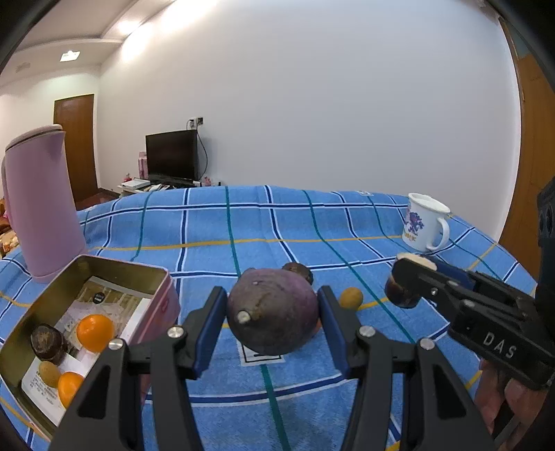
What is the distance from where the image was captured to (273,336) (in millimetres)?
92

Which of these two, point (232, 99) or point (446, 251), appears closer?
point (446, 251)

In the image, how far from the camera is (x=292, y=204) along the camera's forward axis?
393 millimetres

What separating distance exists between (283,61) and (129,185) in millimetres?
1828

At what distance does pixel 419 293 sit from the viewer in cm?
10.9

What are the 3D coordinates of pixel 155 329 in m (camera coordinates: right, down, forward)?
(-0.096, 0.076, 0.145)

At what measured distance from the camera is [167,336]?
0.071 meters

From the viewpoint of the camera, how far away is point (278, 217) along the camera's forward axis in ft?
1.244

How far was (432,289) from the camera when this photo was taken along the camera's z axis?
97 millimetres

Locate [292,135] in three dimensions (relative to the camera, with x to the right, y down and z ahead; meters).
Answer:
(0.141, -0.689, 1.308)

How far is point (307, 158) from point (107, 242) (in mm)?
1282

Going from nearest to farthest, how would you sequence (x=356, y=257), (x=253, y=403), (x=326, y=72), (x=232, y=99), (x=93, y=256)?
(x=253, y=403) → (x=93, y=256) → (x=356, y=257) → (x=326, y=72) → (x=232, y=99)

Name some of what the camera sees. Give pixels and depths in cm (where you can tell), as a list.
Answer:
- large round purple fruit (272, 310): 9.3 cm
- small tan fruit (48, 374)
- white mug (425, 222): 32.3 cm
- dark fruit (298, 270)
- pink kettle (40, 205)
- open tin box (114, 269): 19.3 cm

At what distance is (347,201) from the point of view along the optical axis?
16.36 inches

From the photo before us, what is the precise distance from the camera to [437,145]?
0.896 metres

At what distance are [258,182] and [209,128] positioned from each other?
2.155 ft

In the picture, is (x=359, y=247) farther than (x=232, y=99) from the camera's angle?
No

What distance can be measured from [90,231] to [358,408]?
1.519 feet
